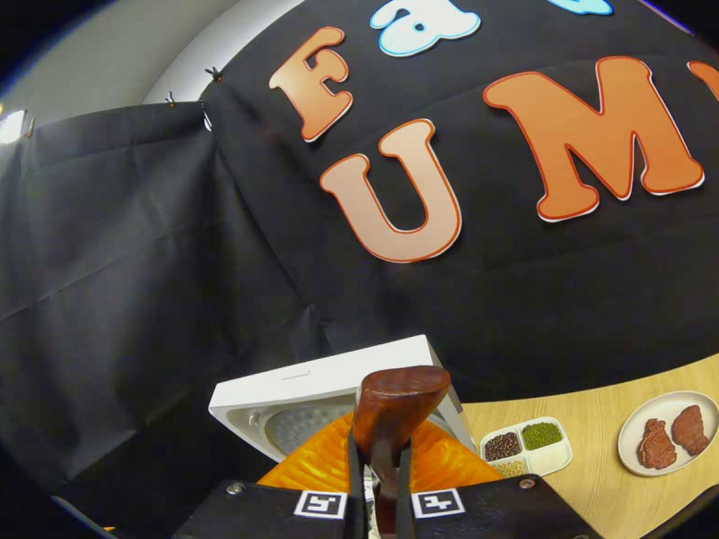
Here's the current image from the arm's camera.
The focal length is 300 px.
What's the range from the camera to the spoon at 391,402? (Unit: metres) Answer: Depth: 0.083m.
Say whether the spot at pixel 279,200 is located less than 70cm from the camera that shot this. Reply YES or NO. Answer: NO
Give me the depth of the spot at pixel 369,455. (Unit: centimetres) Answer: It's 9.5cm away.
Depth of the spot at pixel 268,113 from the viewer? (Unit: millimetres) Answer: Around 779mm.
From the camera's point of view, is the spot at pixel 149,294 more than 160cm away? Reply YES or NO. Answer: NO
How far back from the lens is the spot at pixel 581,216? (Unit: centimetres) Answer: Depth: 42.2cm.
